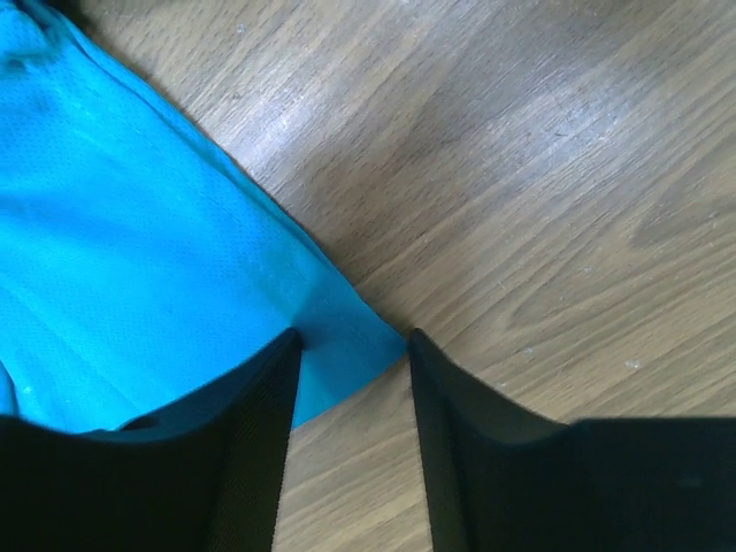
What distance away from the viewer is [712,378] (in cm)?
15.7

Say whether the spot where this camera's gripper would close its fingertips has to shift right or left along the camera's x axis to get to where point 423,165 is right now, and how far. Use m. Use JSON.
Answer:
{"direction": "right", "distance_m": 0.021}

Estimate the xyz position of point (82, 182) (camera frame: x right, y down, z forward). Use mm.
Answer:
(-83, -29, 129)

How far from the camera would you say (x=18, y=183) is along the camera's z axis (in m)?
0.13

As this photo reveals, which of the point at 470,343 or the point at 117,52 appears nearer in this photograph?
the point at 117,52

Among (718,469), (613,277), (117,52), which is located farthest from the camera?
(613,277)

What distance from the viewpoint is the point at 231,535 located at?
0.08m

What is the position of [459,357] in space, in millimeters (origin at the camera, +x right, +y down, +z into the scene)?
(30, 26, 155)

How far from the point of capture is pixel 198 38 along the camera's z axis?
117mm

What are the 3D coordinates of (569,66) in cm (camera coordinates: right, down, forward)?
(5.3, -5.7, 11.8)

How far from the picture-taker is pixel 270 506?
0.332 feet

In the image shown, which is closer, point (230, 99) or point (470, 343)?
point (230, 99)

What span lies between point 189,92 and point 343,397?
10.8 cm

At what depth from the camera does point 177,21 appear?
115 millimetres

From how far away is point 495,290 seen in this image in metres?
0.14

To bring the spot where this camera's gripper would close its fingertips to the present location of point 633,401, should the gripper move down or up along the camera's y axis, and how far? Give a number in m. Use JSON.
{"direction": "down", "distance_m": 0.025}

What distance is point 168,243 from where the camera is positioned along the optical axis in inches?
5.33

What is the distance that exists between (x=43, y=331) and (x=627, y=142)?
0.19 metres

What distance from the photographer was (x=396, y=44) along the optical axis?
4.59 inches

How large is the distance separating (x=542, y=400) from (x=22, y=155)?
0.18 m

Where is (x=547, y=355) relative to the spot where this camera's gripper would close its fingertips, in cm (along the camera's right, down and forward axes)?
(6.7, 0.7, 0.5)

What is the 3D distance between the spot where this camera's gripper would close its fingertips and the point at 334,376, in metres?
0.02

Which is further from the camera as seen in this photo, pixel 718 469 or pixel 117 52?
pixel 117 52

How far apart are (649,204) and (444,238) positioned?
61 millimetres

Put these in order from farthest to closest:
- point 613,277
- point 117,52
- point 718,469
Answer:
point 613,277
point 117,52
point 718,469

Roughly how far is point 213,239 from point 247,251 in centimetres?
1.1

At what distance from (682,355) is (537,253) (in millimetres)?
67
